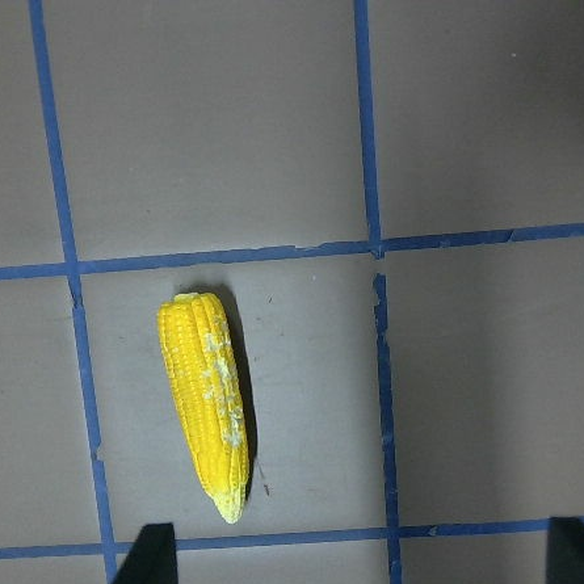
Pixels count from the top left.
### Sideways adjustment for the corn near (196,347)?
That's 9.4 centimeters left.

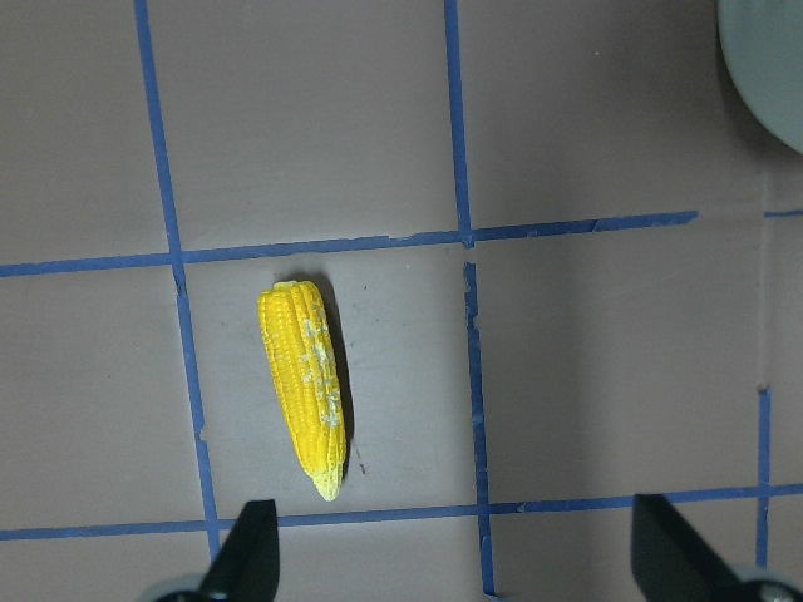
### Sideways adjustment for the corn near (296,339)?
That's 9.4 centimeters left.

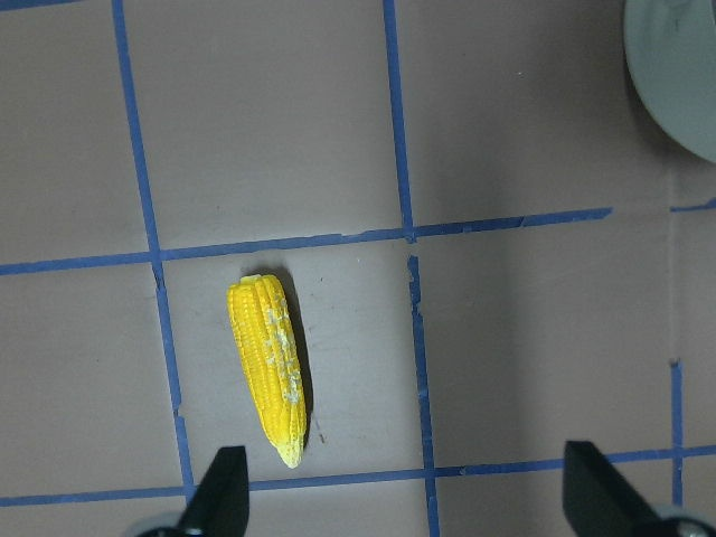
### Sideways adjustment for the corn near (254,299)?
That's 10.3 centimeters left.

